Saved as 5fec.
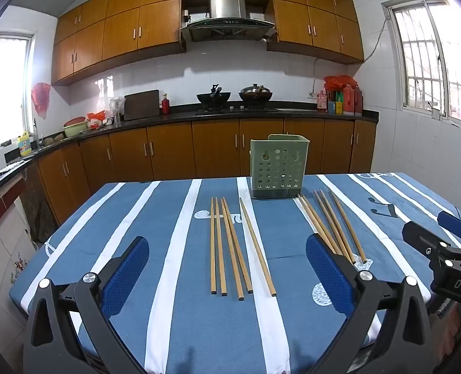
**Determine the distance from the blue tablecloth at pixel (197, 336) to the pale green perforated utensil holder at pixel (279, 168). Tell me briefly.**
They're about 365 mm apart.

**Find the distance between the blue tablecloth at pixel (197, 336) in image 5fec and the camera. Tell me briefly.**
Roughly 164 mm.

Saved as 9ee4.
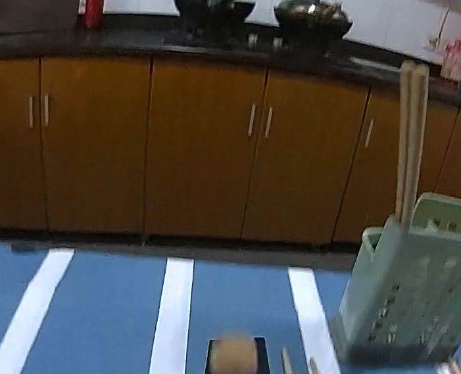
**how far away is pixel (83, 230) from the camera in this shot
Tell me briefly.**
Somewhere near 1499 mm.

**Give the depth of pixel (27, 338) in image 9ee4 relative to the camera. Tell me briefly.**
296 mm, roughly.

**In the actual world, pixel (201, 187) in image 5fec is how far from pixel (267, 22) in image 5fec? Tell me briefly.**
I get 1653 mm.

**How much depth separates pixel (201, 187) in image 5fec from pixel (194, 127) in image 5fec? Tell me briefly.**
Pixel (194, 127) in image 5fec sits 916 mm further back.

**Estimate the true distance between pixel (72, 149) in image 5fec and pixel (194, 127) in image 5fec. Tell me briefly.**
1174 mm

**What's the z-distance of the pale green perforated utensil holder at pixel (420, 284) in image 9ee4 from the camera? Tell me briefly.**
283 mm, roughly.

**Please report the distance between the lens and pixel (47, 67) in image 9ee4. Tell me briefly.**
That's 1220 mm.

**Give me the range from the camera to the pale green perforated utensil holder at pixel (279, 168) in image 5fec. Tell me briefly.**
About 420 mm from the camera.

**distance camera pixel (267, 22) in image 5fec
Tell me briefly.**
Estimated at 1179 mm.

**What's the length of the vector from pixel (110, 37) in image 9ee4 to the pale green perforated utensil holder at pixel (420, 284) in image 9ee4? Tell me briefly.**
It's about 1430 mm.

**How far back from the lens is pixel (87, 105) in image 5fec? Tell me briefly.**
Pixel (87, 105) in image 5fec sits about 1679 mm away.

